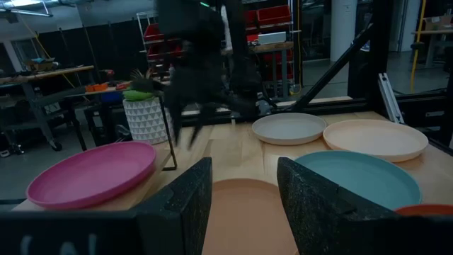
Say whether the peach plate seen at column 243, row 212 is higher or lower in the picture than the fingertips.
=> lower
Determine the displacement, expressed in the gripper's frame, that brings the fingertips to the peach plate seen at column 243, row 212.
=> right by 12 millimeters, down by 172 millimeters, forward by 178 millimeters
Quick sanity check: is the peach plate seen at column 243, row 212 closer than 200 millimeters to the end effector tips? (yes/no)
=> no
